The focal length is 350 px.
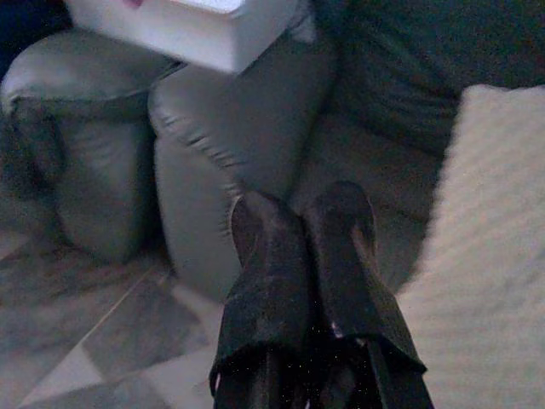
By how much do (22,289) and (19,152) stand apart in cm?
40.3

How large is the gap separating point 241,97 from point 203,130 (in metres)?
0.091

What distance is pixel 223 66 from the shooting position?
20.77 inches

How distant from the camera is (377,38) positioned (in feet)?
2.629

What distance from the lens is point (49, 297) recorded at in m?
0.810

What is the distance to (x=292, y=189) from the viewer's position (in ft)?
1.892

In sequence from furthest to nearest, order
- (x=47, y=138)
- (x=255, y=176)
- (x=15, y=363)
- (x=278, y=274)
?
(x=15, y=363)
(x=47, y=138)
(x=255, y=176)
(x=278, y=274)

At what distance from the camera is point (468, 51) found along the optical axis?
29.97 inches

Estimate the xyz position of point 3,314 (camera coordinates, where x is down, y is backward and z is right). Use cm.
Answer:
(24.0, -76.8, -60.4)

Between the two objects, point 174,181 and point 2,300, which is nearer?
point 174,181

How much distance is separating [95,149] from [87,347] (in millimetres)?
457

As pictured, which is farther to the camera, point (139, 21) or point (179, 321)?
point (179, 321)

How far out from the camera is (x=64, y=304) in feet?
2.649

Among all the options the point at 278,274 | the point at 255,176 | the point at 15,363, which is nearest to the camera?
the point at 278,274

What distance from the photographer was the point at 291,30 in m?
0.715

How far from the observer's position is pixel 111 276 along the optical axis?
866 mm

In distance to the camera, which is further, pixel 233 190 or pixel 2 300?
pixel 2 300

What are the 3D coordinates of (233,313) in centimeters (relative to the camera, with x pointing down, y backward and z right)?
(1.9, -6.2, -0.8)

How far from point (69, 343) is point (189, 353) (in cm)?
25.9

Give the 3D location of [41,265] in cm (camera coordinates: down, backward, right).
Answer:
(14.5, -84.8, -57.7)

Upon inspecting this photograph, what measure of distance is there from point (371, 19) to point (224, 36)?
1.560ft

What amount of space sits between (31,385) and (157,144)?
569mm

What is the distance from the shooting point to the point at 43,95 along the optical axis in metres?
0.490
